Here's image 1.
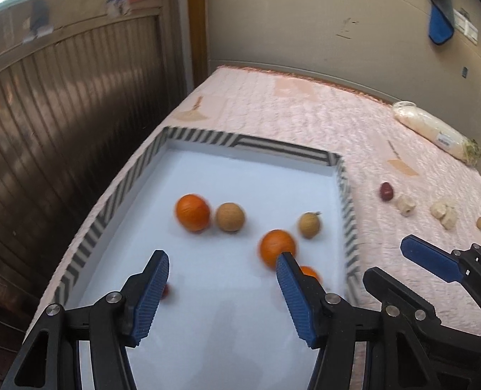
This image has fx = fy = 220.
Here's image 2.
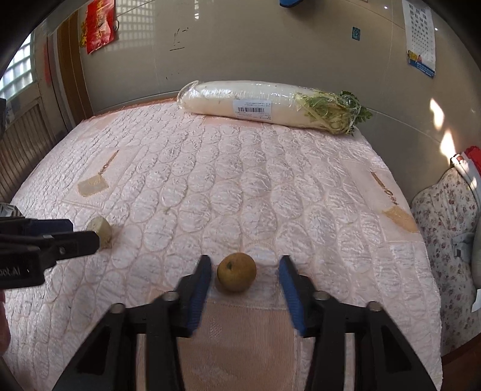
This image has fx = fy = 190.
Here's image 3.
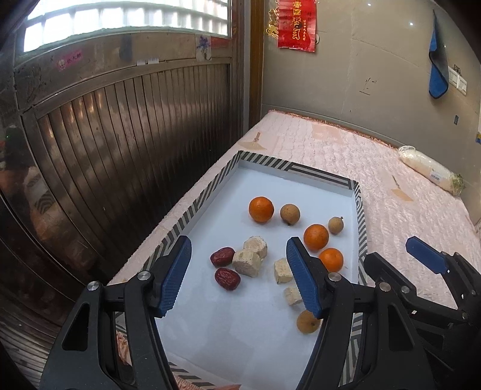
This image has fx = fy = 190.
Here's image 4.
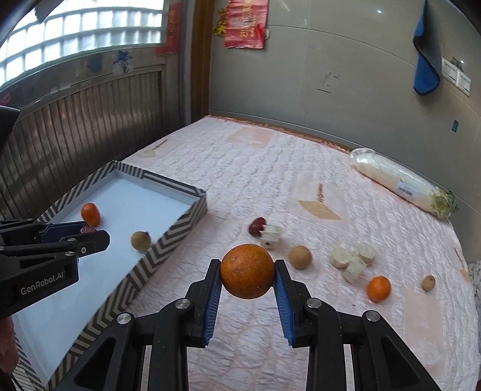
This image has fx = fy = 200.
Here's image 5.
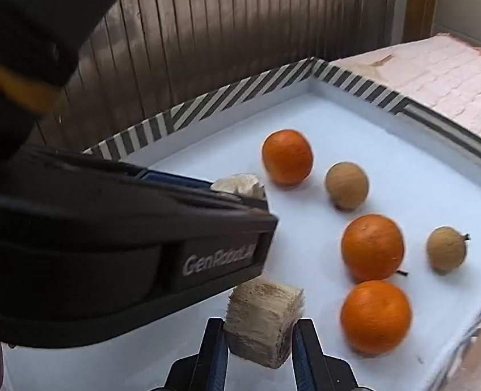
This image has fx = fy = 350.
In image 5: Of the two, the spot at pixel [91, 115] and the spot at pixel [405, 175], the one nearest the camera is the spot at pixel [405, 175].
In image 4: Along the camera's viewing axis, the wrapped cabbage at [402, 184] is 33.7 centimetres out.
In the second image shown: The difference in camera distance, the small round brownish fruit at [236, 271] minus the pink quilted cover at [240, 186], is -7.5 centimetres.
